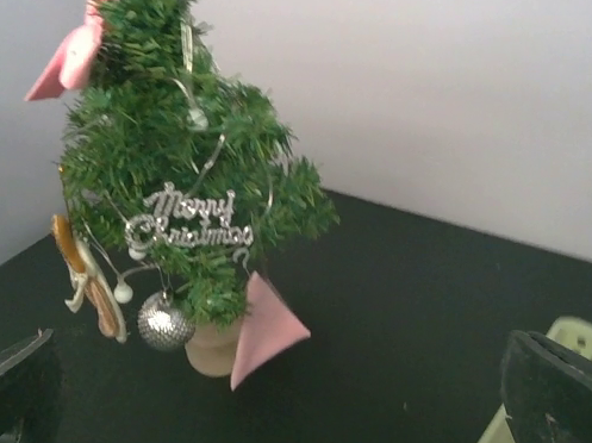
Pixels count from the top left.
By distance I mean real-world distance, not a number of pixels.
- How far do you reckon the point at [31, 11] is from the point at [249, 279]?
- 61.8 cm
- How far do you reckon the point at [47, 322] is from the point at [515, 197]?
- 66.6 cm
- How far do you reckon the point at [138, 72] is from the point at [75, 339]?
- 38.6 cm
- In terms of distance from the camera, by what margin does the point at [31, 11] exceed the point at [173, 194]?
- 35.1 cm
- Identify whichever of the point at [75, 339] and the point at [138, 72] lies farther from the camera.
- the point at [75, 339]
